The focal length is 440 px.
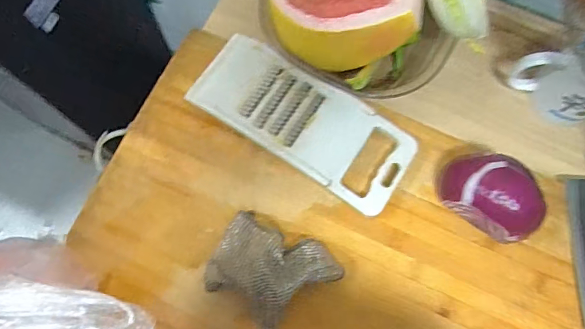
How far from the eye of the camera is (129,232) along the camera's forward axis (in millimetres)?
475

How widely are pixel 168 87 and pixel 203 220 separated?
0.163 m

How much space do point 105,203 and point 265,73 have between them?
22.9 cm

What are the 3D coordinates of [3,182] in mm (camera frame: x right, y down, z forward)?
(-886, 55, 1340)

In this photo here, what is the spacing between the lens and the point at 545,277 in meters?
0.474

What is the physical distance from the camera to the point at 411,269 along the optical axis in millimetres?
474

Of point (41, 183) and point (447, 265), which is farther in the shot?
point (41, 183)

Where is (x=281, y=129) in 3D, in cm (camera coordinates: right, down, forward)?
(-1.2, -3.8, 48.2)

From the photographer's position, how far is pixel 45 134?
4.366 feet

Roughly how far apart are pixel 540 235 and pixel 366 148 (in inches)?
8.56

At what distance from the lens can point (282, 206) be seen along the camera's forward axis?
48.7 centimetres

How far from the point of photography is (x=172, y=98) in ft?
1.668

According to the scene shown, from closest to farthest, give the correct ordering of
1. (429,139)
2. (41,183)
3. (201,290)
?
(201,290), (429,139), (41,183)

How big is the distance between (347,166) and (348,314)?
15.7cm

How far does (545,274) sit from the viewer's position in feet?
1.560

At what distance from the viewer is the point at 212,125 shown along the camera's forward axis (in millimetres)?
507

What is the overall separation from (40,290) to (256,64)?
0.349 metres

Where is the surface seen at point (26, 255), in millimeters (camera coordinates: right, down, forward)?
(-167, 57, 274)

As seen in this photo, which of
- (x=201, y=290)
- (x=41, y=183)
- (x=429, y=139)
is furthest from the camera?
(x=41, y=183)

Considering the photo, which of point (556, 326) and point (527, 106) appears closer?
point (556, 326)

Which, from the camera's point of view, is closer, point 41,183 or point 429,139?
point 429,139

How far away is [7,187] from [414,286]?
4.392ft

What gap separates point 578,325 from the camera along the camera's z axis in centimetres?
45.9
